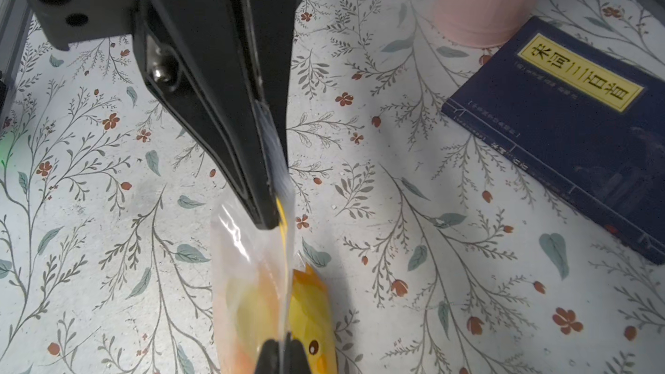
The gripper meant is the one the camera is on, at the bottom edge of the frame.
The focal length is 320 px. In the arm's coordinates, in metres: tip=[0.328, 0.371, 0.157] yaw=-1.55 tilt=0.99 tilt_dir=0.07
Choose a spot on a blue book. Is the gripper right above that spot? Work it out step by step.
Blue book: at (636, 150)
Where the gripper would land: (288, 360)
Gap right in the picture ≈ 0.257 m
Gap up in the picture ≈ 0.136 m
Picture right, in the arm's axes = (cos(yaw), sin(yaw)) = (cos(-1.55), sin(-1.55)) = (0.021, -1.000)
Picture up, in the arm's axes = (-sin(yaw), cos(yaw)) = (1.000, 0.021)
Move = gap right · picture right + gap up · picture up = 0.257 · (0.021, -1.000) + 0.136 · (1.000, 0.021) = (0.141, -0.254) m
Goal = tip + move = (0.328, 0.371) + (0.141, -0.254) = (0.469, 0.117) m
Length of the move = √(0.141² + (-0.254)²) = 0.291 m
Lined up (within 0.02 m)? 0.291 ≥ 0.02, so no
